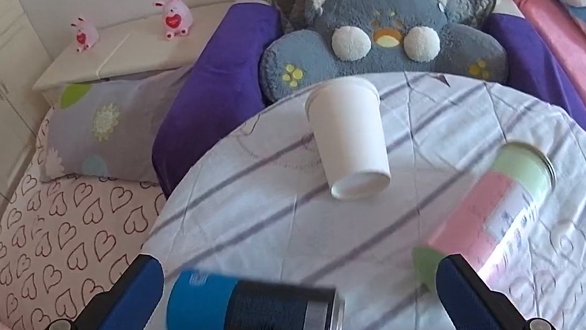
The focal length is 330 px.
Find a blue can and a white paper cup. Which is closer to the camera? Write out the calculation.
Blue can: at (254, 322), depth ~ 17.8 cm
White paper cup: at (351, 142), depth ~ 26.4 cm
Compare the depths: 17.8 < 26.4
Closer to the camera: blue can
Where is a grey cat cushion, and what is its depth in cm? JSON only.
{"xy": [380, 40], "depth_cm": 75.1}
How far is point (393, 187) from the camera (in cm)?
29.2
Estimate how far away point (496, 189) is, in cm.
20.8
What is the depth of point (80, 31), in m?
1.119
